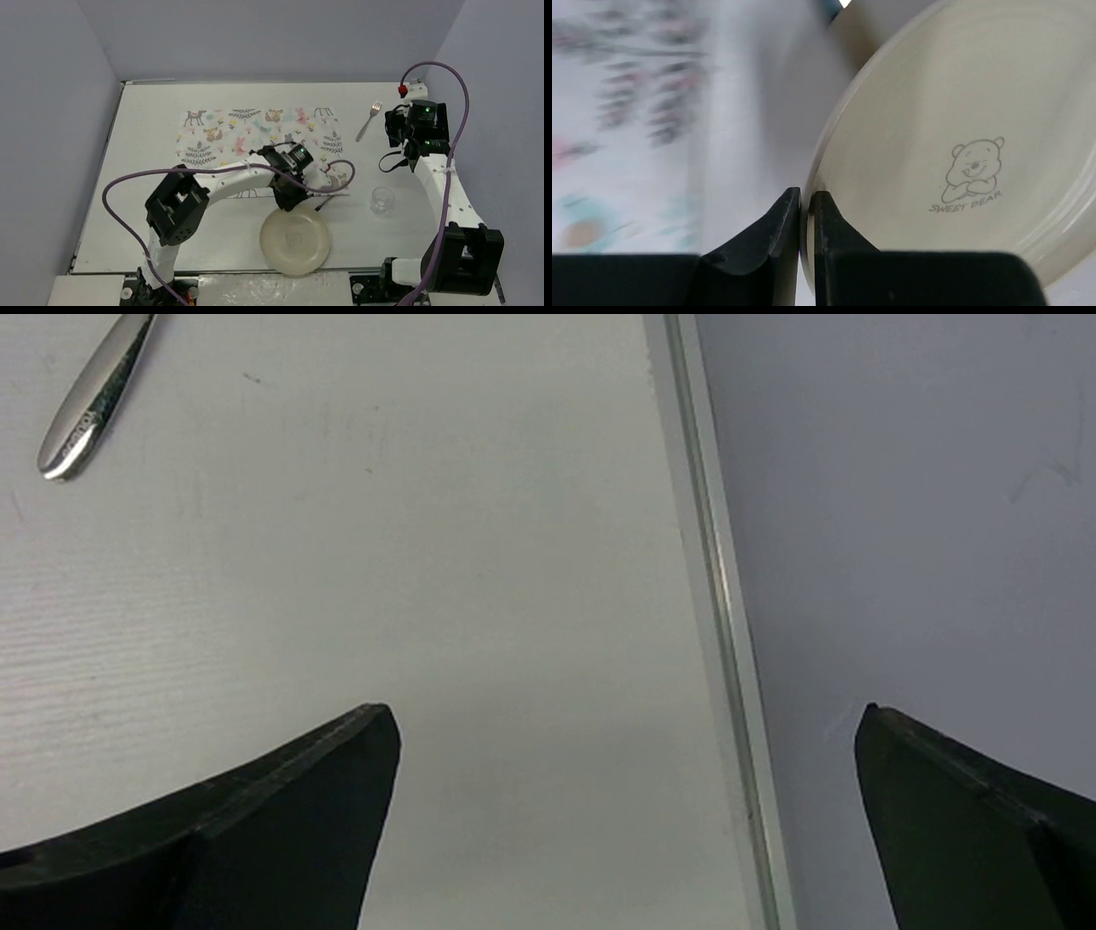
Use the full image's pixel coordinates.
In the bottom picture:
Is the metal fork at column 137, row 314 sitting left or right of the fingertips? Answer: Left.
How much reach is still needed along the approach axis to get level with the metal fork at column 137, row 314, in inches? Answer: Roughly 7.3 inches.
